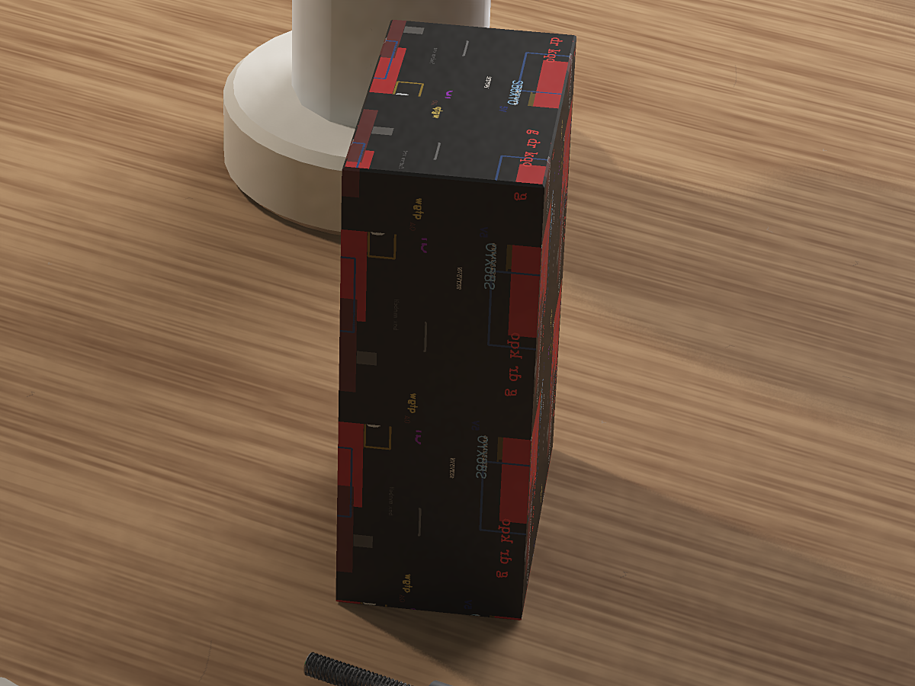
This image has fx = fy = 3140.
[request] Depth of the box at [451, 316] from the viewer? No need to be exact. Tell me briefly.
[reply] It's 96 centimeters away.
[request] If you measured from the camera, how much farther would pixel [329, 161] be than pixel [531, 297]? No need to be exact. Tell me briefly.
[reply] Something like 25 centimeters.
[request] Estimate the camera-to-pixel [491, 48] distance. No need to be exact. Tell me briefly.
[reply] About 101 centimeters.
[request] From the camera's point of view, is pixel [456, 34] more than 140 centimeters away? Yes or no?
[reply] No
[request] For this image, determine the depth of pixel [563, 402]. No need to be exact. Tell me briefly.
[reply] Its depth is about 113 centimeters.
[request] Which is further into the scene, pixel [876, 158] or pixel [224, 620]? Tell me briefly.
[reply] Pixel [876, 158], I'd say.
